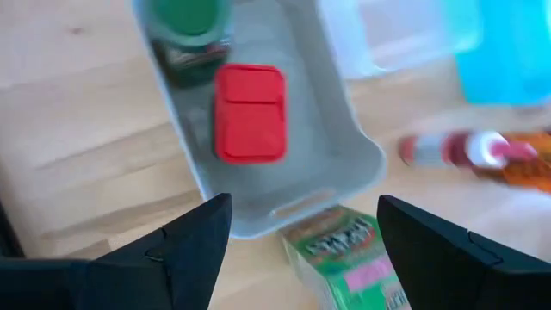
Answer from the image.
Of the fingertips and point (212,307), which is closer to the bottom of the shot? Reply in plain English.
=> Point (212,307) is closer to the bottom edge than the fingertips.
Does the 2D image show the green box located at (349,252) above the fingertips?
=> No.
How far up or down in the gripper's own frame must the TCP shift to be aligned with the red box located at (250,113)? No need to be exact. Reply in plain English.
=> The up/down move of the end effector in its own frame that lines it up with the red box located at (250,113) is 2 centimeters up.
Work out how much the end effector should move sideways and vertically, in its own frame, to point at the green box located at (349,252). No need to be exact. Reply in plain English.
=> The gripper should go 4 centimeters right and 7 centimeters down.
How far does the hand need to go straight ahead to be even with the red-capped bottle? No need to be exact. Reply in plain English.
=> Roughly 14 centimeters.
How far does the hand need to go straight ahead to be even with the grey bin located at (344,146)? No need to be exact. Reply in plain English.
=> Roughly 16 centimeters.
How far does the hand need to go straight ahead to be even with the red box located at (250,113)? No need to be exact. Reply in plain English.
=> Roughly 9 centimeters.
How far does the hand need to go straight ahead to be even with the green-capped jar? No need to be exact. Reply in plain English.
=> Roughly 6 centimeters.
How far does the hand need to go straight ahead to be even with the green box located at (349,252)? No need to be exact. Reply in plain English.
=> Roughly 6 centimeters.
